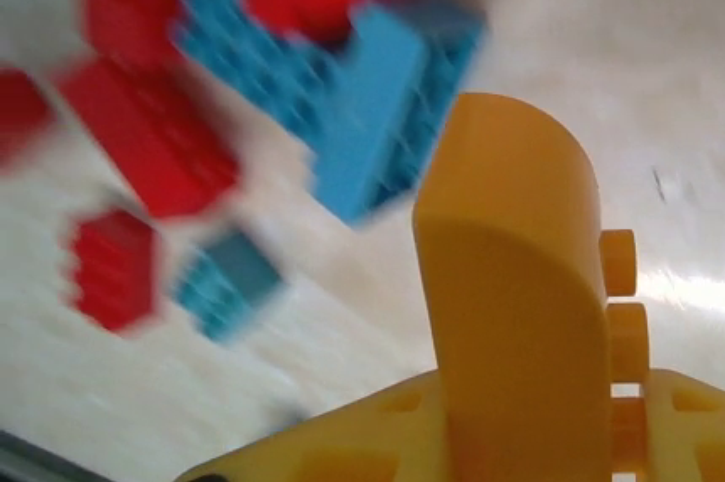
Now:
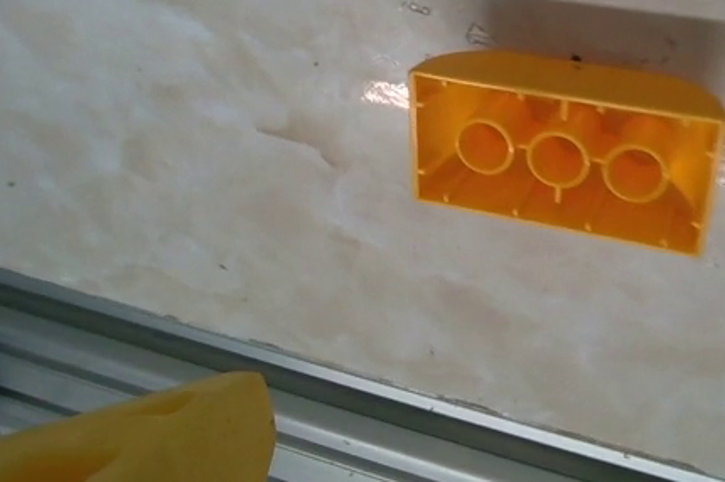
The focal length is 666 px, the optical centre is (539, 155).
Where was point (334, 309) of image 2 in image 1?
out of view
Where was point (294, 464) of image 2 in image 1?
out of view
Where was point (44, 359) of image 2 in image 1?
out of view
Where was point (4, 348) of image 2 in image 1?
out of view
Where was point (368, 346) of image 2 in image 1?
out of view
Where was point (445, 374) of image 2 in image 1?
out of view
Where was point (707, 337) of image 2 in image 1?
out of view
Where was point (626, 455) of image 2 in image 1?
out of view
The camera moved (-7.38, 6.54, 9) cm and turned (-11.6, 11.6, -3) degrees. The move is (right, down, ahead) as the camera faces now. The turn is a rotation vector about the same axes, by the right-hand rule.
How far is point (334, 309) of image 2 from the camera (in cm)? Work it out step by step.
In image 1: out of view, so can't triangulate
Depth by eye ~ 20.7 cm
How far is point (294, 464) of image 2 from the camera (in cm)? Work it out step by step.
In image 1: out of view, so can't triangulate
Depth by eye ~ 25.3 cm
